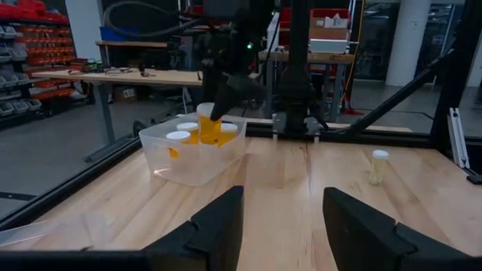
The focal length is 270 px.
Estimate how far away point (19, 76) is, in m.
3.814
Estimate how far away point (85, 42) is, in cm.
446.5
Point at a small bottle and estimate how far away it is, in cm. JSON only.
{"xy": [381, 155], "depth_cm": 48.8}
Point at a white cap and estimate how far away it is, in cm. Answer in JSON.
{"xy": [187, 126], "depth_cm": 57.2}
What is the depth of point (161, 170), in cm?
50.2
